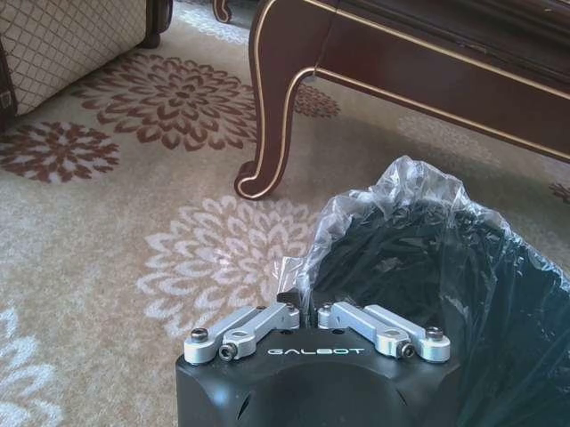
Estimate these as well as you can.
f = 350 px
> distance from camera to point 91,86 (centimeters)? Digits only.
92.3
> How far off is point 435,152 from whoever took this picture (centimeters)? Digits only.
128.5
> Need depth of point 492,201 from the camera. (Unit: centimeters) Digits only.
112.7
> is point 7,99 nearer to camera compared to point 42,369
no
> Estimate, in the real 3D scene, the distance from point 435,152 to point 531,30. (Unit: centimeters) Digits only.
79.8
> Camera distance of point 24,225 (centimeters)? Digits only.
56.4
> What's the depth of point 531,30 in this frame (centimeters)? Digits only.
51.0
